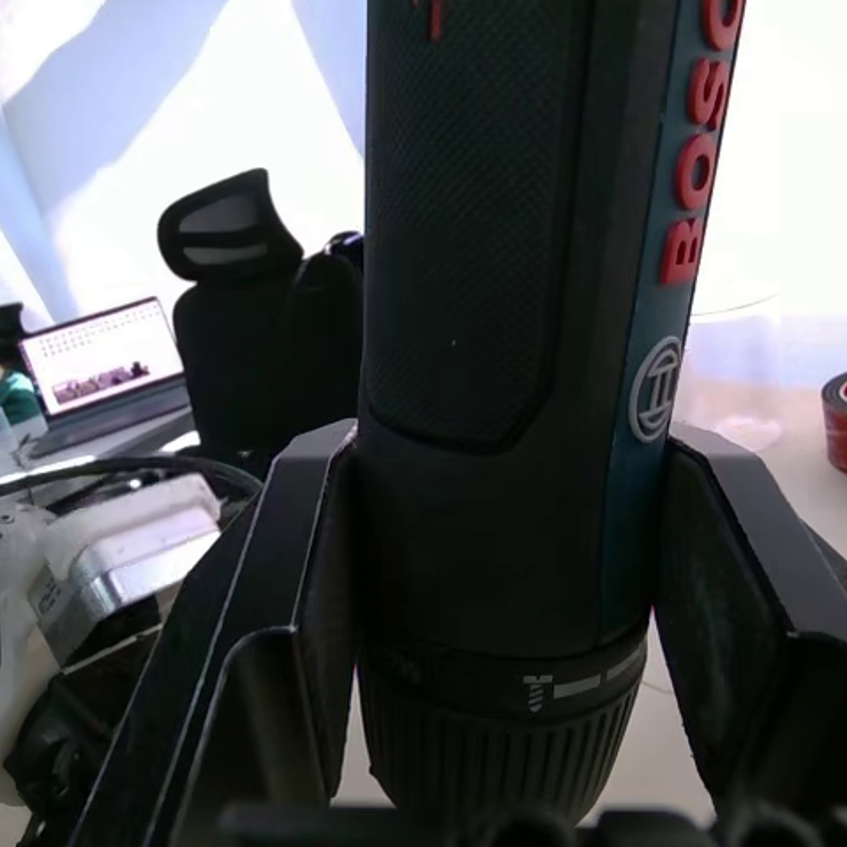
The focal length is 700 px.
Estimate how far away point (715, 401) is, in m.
0.563
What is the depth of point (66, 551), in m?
0.209
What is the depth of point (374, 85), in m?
0.067
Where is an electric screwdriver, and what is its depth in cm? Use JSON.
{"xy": [544, 131], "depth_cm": 6.0}
